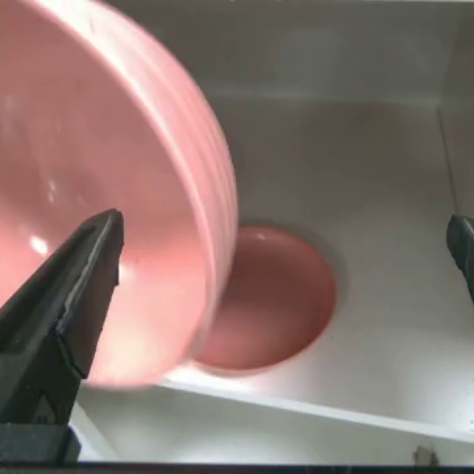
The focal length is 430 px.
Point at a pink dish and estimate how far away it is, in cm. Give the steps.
Position in the image: (279, 295)
Opposite edges: (251, 373), (297, 237)
Apparent size = √((297 − 251)² + (373 − 237)²) = 144 px
Real size ≈ 13.9 cm
Distance = focal length × real size / apparent size = 430 × 13.9 / 144 = 41.5 cm
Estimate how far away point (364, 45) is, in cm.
61.8
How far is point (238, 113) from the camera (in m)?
0.683
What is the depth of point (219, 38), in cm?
64.6
